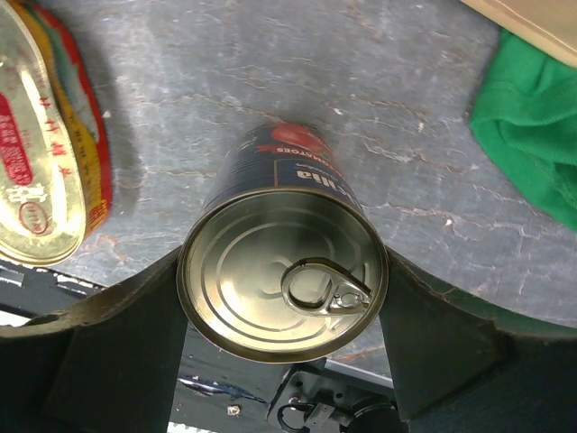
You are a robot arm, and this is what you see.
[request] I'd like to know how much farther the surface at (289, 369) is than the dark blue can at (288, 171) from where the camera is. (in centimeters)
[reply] Approx. 18.4 cm
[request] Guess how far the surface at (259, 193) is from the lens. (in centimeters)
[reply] Approx. 11.1 cm
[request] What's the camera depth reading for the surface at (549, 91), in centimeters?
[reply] Approx. 22.1 cm
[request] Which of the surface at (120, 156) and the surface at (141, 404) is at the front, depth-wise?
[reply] The surface at (141, 404)
